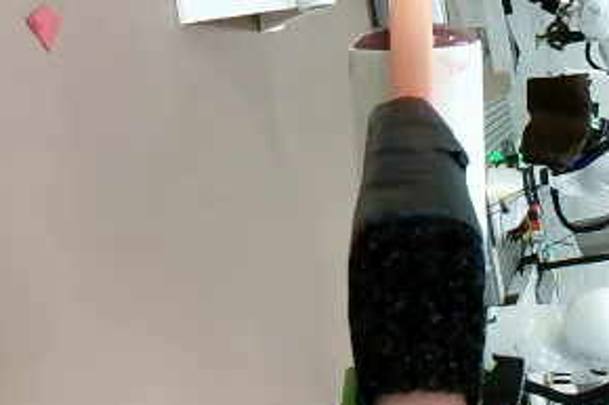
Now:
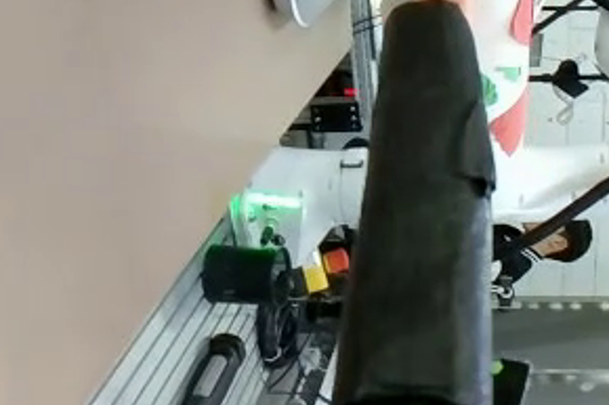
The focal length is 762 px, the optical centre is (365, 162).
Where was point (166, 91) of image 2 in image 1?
[335, 234]
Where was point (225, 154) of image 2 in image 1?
hidden
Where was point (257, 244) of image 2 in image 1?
hidden
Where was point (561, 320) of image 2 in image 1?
out of view
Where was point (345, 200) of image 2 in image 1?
hidden
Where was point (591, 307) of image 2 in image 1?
out of view
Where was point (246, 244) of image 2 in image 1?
hidden
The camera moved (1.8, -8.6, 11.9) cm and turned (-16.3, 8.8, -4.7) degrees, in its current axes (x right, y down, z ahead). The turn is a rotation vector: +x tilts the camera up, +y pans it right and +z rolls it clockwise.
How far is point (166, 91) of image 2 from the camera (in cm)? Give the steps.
Same point in image 1: (335, 234)
Lens distortion: small
With the camera's turn undone = (335, 234) rotated by (16.3, -8.8, 4.7) degrees = (217, 7)
Parallax in y = 7 - 91 = -84 px
Pixels from centre = 7 - 162 = -155 px
Depth = (focal length × move down - pixels from centre × move ahead) / parallax = (762 × (-8.6) - (-155) × 11.9) / (-84) = (-6553.2 - (-1844.5)) / (-84) = -4708.7 / (-84) = 56.1 cm
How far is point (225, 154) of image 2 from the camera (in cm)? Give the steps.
Same point in image 1: hidden, so can't triangulate
Depth ≈ 68.9 cm
